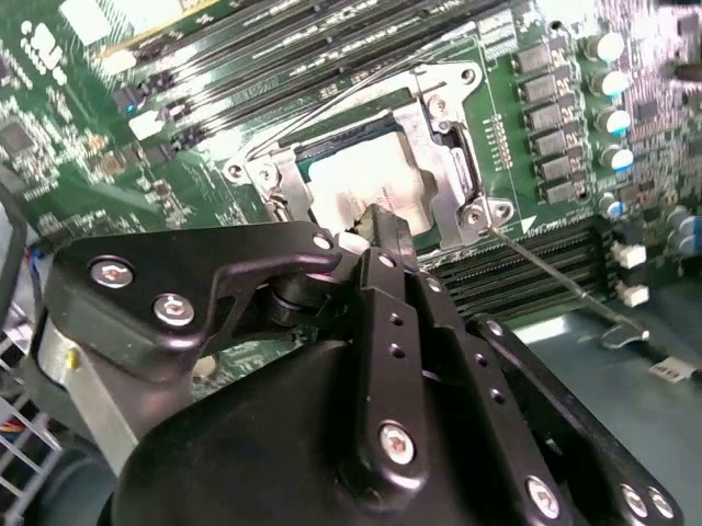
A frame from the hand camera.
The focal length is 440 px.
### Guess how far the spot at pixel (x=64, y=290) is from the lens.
Estimated at 6.9cm.

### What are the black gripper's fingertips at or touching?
The fingertips are at the edge of the silver-topped processor.

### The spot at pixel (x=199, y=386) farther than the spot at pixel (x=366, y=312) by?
The gap is 14.1cm.

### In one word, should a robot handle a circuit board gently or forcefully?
Gently

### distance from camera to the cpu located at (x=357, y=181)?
Estimated at 16.7cm.

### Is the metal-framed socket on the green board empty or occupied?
It is occupied by a chip.

